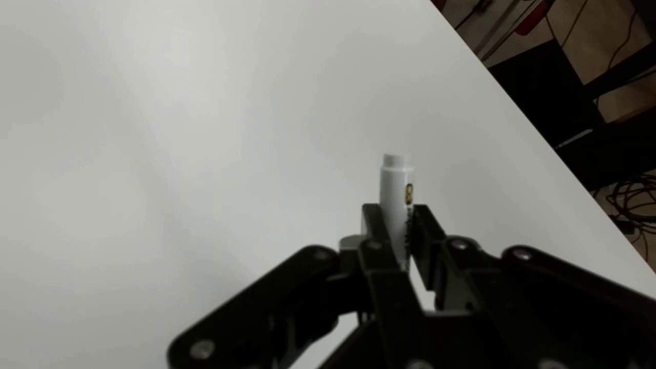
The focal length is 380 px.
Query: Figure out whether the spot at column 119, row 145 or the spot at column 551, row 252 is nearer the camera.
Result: the spot at column 119, row 145
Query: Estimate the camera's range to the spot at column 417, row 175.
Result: about 40.4 centimeters
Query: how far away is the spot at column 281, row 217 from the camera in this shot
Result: about 34.0 centimeters
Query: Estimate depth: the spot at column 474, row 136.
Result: about 45.0 centimeters
